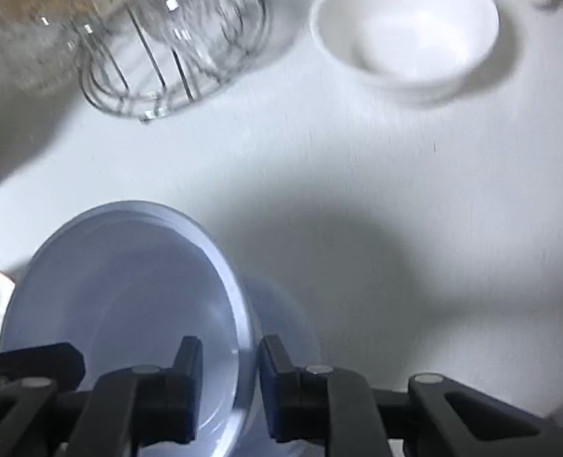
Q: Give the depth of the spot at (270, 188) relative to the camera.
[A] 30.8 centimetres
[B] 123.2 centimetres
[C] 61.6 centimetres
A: [A]
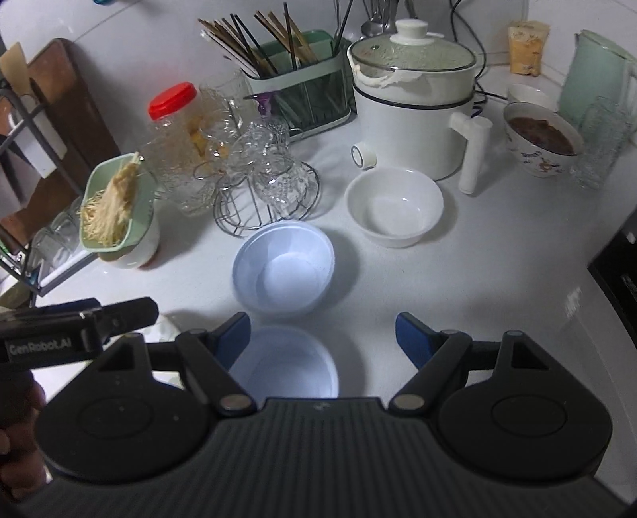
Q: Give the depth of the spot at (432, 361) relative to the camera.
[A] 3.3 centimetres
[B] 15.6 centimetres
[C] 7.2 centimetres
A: [C]
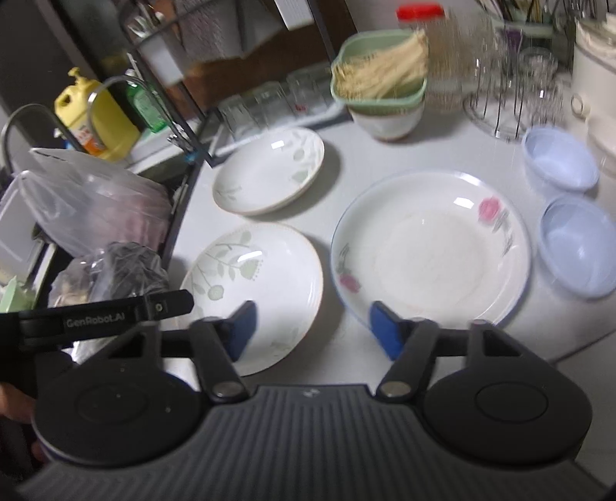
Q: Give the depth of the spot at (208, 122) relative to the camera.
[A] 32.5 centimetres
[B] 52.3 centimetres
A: [B]
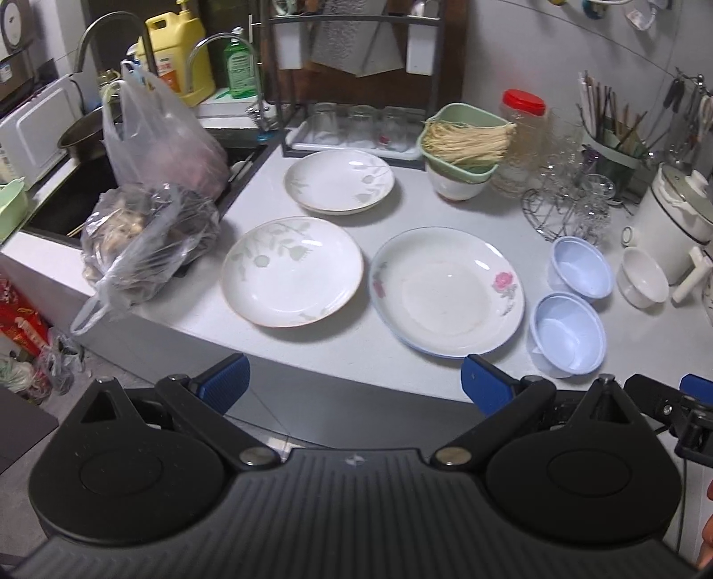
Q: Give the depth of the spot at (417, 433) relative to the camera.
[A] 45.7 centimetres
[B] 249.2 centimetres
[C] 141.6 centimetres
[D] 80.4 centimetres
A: [A]
